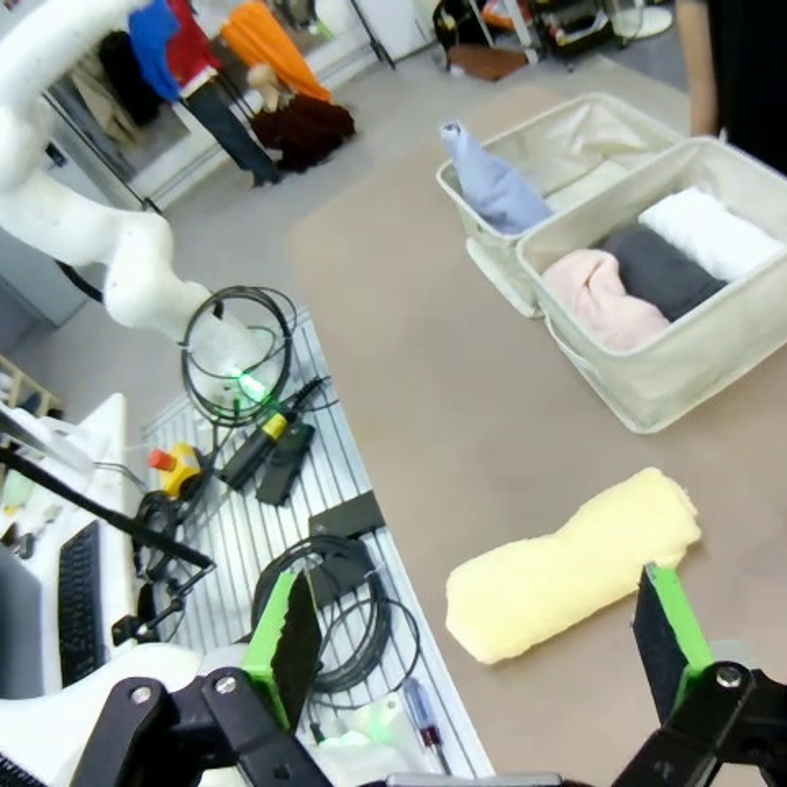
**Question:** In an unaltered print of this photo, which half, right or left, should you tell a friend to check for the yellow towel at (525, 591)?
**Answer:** right

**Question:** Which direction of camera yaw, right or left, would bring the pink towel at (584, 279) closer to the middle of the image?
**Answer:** right

